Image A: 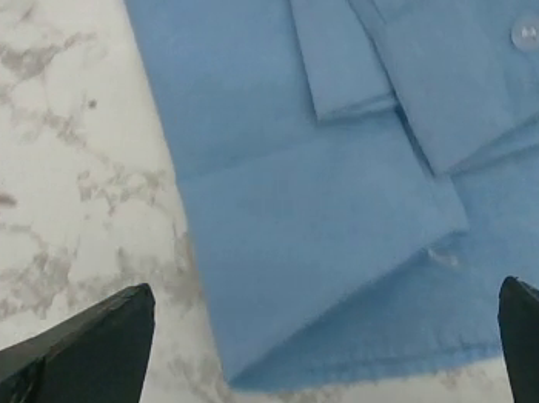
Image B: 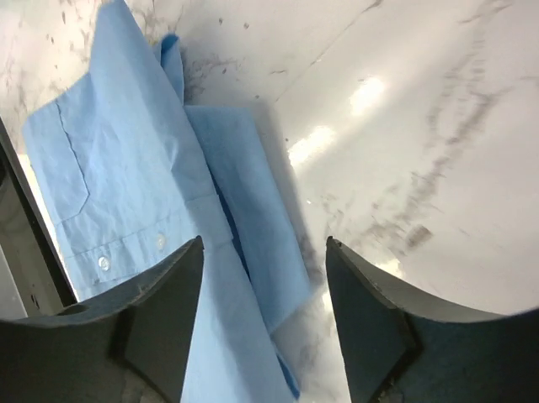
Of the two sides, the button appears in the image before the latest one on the right.
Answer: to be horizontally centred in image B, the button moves right.
